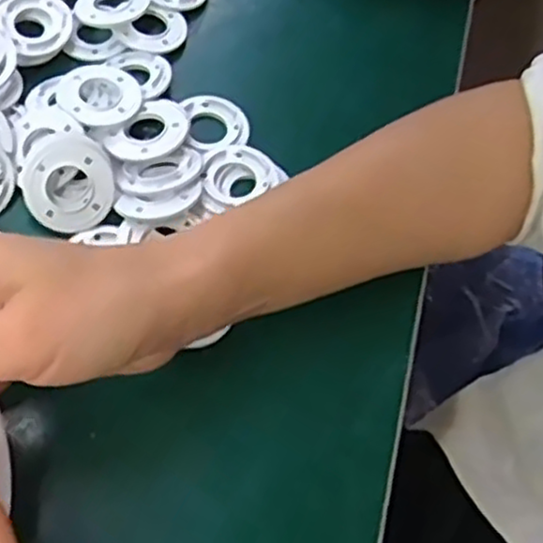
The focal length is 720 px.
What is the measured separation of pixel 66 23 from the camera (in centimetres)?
39.1

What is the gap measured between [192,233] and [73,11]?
20.3 cm

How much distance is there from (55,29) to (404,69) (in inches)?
8.53

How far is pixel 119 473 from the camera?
303mm

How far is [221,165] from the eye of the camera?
375 millimetres

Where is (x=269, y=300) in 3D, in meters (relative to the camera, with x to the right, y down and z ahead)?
(-0.002, 0.011, 0.297)

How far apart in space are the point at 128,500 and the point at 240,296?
0.096 m

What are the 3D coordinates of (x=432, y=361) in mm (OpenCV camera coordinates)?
(230, 126, 1133)

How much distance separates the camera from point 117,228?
347 mm

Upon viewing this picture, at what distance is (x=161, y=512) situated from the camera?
299mm

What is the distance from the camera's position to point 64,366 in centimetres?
24.4

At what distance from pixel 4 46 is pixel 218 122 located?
0.414 feet

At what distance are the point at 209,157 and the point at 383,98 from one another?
152mm

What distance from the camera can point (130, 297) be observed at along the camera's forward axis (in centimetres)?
24.6

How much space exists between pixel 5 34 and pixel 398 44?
0.241m

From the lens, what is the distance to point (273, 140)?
1.642 feet

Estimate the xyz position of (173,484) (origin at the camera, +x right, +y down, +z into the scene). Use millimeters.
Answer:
(-41, 85, 304)

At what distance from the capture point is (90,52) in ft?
1.316
